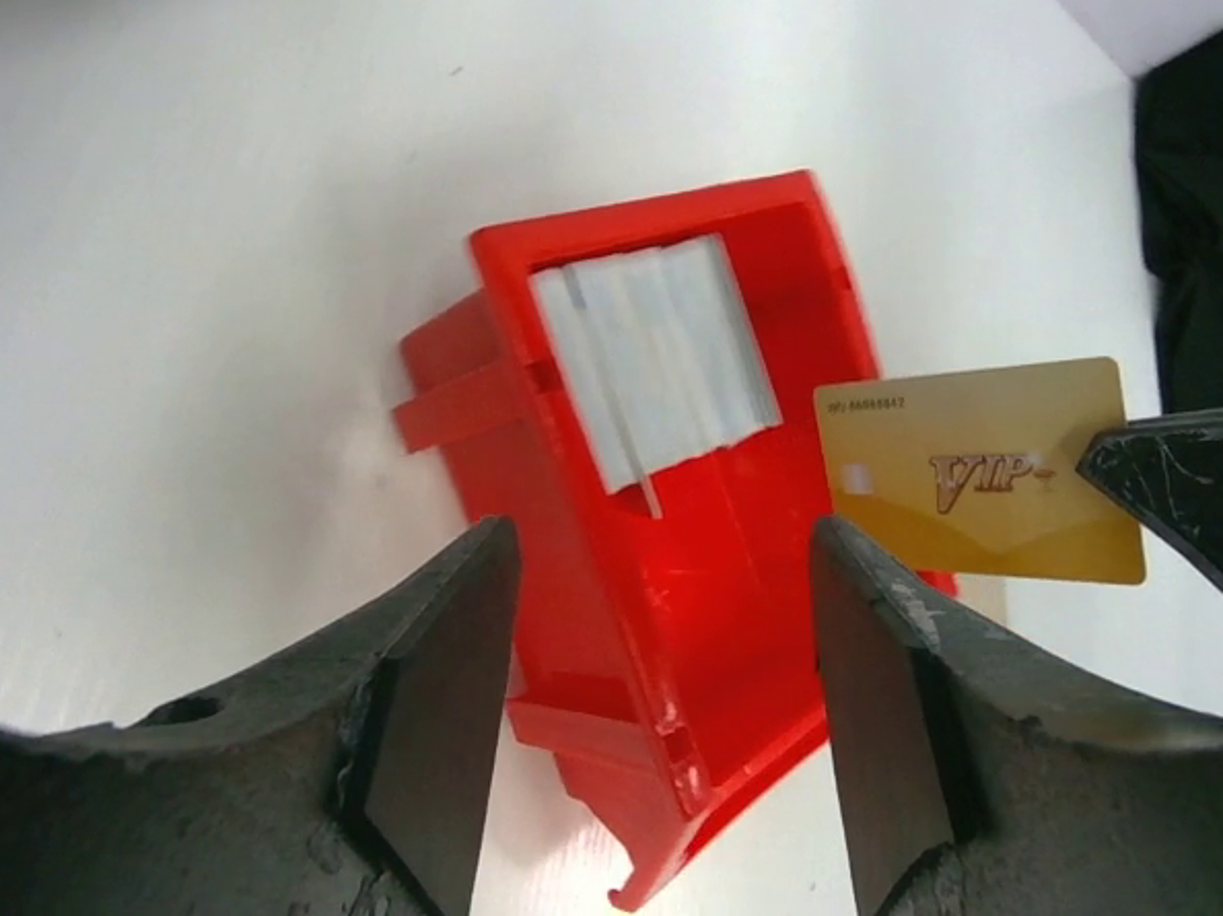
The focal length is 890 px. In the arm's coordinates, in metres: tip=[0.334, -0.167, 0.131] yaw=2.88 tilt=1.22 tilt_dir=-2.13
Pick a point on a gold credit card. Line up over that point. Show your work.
Gold credit card: pixel (954, 447)
Where the gripper would land: (387, 577)
Offset right in the picture: about 0.108 m
Offset up in the picture: about 0.031 m
Picture right, in the arm's axes = (cos(yaw), sin(yaw)) = (cos(2.88), sin(2.88)) = (-0.966, 0.259)
Picture up, in the arm's axes = (-sin(yaw), cos(yaw)) = (-0.259, -0.966)
Move = offset right * picture right + offset up * picture up = 0.108 * (-0.966, 0.259) + 0.031 * (-0.259, -0.966) = (-0.112, -0.002) m
New position = tip + move = (0.334, -0.167) + (-0.112, -0.002) = (0.222, -0.169) m
Length of the move = sqrt((-0.112)^2 + (-0.002)^2) = 0.112 m
Already lined up (within 0.02 m)? 0.112 >= 0.02, so no
